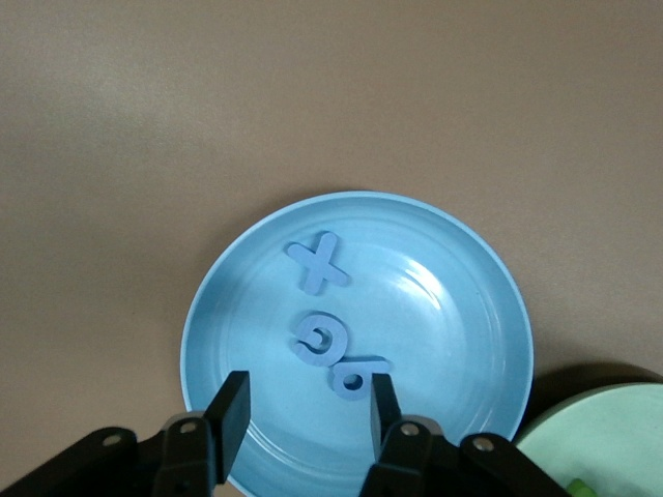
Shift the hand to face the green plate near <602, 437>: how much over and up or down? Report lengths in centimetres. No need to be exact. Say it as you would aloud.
Right by eighteen centimetres / down by six centimetres.
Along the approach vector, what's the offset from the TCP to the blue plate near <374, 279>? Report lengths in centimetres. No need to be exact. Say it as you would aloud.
Eight centimetres.
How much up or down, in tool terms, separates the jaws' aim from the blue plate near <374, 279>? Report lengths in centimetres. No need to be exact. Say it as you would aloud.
Up by four centimetres.
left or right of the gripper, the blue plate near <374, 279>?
Right.
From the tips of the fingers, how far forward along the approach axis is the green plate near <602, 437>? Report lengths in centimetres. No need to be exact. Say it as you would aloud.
Eight centimetres.
